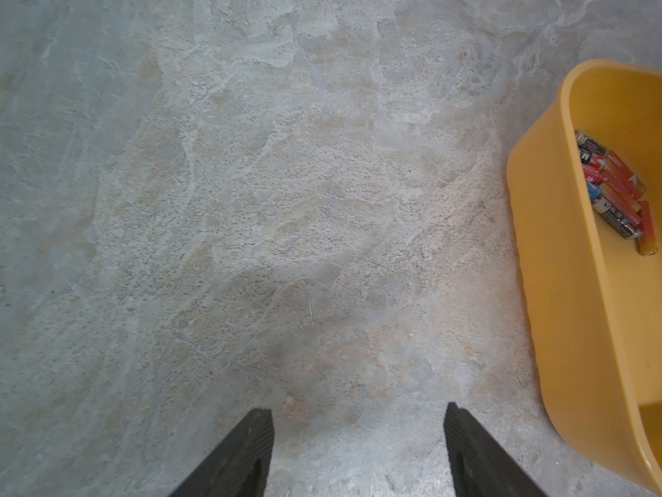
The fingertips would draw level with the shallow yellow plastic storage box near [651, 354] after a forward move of 9.2 centimetres.
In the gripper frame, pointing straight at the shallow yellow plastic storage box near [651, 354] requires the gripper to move down.
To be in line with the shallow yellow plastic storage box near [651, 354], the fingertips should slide 21.6 centimetres to the right.
